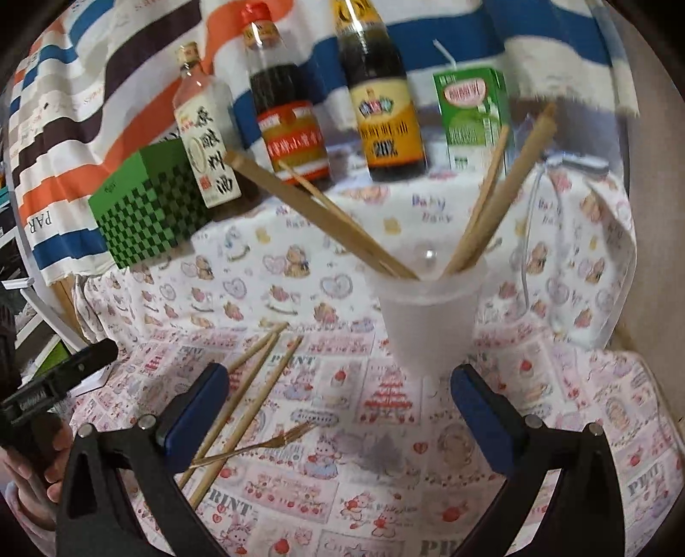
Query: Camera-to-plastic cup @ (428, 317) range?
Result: 0.172 m
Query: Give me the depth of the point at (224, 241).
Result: 0.277 m
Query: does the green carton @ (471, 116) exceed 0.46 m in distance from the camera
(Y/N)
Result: N
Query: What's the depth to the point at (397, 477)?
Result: 0.143 m
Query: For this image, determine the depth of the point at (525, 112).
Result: 0.220 m
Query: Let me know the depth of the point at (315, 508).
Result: 0.133 m
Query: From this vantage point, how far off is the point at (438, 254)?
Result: 0.235 m
